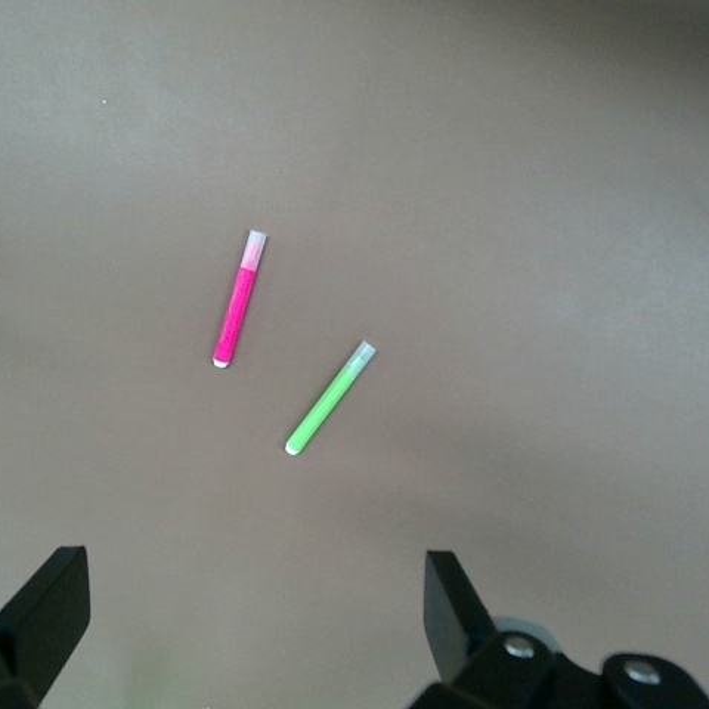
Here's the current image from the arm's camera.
<question>Is the gripper lined up with the light green pen seen at (x=364, y=353) to within 1 inch?</question>
<answer>nope</answer>
<question>Next target the magenta-pink pen seen at (x=226, y=343): what gripper-frame move gets the fingertips there?</question>
<answer>The fingertips will meet the magenta-pink pen seen at (x=226, y=343) after a gripper-frame move of 2.2 inches left, 1.1 inches up and 15.4 inches forward.</answer>
<question>would 6.4 inches of forward travel leave the gripper short of the light green pen seen at (x=364, y=353)</question>
<answer>yep</answer>
